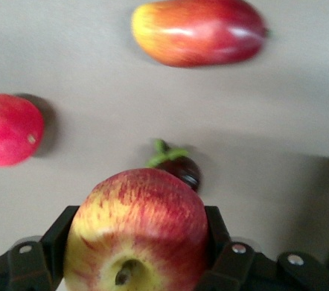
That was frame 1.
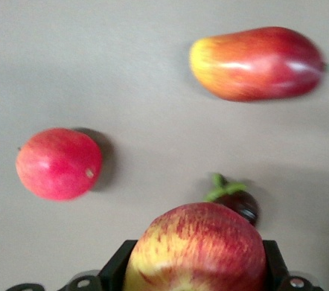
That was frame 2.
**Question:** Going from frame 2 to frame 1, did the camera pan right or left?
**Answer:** right

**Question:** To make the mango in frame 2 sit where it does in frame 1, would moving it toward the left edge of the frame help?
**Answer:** yes

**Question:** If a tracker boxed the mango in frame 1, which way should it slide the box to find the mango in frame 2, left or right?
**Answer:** right

